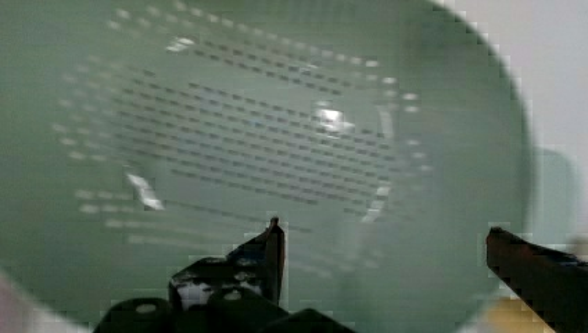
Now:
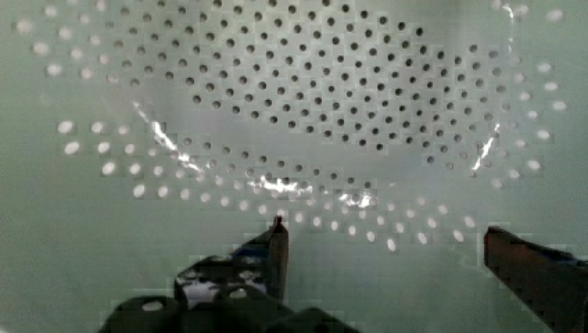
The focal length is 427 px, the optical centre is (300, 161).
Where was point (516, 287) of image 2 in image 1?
on the gripper
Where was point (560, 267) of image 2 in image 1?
on the gripper
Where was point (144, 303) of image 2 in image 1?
on the gripper
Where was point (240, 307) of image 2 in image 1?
on the gripper
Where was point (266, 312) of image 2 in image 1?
on the gripper
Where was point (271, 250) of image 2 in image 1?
on the gripper
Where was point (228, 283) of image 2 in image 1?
on the gripper
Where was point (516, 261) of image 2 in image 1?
on the gripper
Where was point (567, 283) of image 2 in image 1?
on the gripper
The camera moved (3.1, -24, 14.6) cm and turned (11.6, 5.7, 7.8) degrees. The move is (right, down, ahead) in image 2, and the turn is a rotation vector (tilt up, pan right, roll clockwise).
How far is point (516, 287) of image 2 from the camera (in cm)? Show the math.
Match in image 1: it moves with the camera, so can't triangulate
Estimated depth ≈ 14.9 cm
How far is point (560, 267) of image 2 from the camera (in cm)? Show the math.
Match in image 1: it moves with the camera, so can't triangulate
Estimated depth ≈ 12.5 cm
